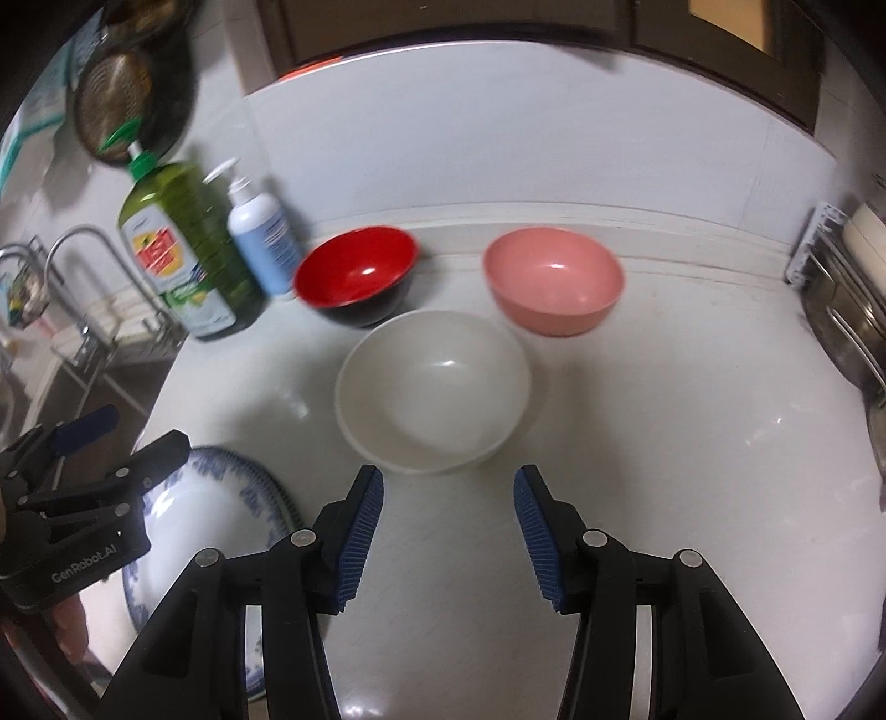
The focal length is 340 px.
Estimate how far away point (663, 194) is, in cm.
28.0
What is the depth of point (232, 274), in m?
0.30
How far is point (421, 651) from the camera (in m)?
0.16
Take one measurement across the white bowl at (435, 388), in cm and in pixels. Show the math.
True size ≈ 12.5 cm
Edges: (334, 392), (531, 392)
Size in pixels = 531 − 334 = 197 px
